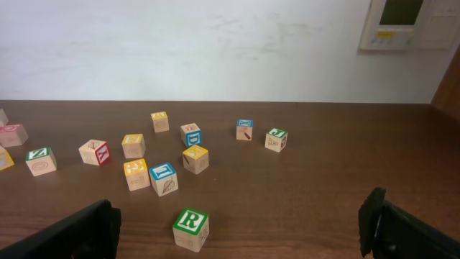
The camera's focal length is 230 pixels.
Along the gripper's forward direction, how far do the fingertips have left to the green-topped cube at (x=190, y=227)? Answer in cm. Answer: About 11.1 cm
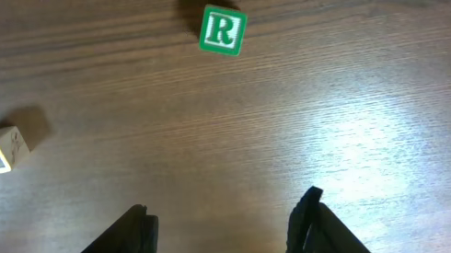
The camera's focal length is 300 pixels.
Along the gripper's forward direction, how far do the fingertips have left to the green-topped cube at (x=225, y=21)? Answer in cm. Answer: About 14.9 cm
